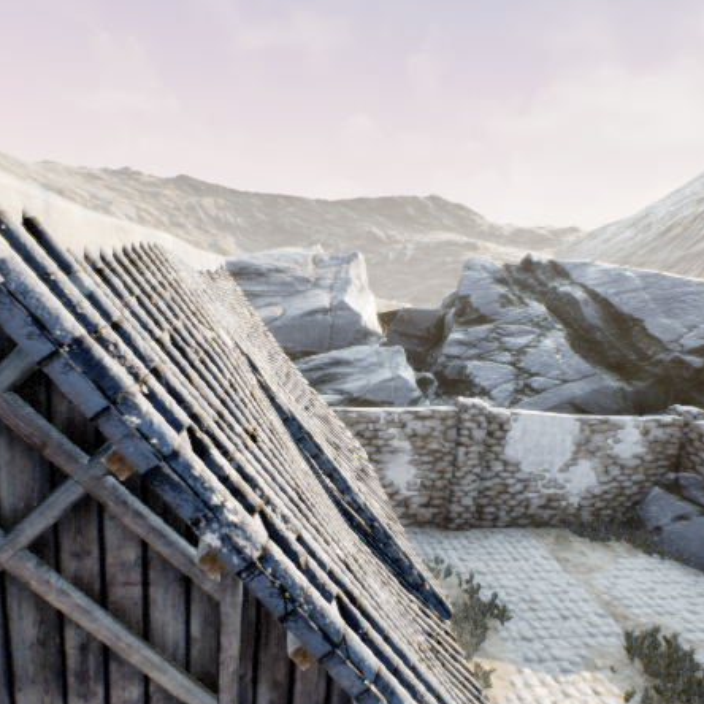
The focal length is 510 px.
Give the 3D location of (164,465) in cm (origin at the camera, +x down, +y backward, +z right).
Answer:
(32, -138, -52)

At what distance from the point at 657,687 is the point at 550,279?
1635 centimetres

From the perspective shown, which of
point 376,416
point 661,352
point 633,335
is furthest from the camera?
point 633,335

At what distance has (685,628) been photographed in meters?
9.07

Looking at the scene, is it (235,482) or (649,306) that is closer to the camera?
(235,482)

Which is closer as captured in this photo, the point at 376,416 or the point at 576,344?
the point at 376,416

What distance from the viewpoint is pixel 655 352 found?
1596 cm

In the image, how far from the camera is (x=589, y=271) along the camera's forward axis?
20137mm

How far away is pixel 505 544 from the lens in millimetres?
11724

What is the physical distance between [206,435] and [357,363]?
16.0 m

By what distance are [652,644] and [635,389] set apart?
8.94m

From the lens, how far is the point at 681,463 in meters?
13.0

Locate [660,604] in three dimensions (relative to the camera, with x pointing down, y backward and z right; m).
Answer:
(5.10, -9.76, 6.18)

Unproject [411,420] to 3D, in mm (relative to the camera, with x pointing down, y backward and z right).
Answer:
(1668, -11773, 1389)

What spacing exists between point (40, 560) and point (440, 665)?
2507 mm

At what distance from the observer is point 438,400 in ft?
57.3

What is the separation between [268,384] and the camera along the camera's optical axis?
12.6 ft

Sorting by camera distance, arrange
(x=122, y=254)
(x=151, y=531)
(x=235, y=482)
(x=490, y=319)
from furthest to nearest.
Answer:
1. (x=490, y=319)
2. (x=122, y=254)
3. (x=151, y=531)
4. (x=235, y=482)

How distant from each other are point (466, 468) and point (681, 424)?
582 centimetres

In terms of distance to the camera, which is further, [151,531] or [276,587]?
[151,531]

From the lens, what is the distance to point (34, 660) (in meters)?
1.84

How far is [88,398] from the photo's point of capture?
1.32 m

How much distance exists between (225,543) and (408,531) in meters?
11.4
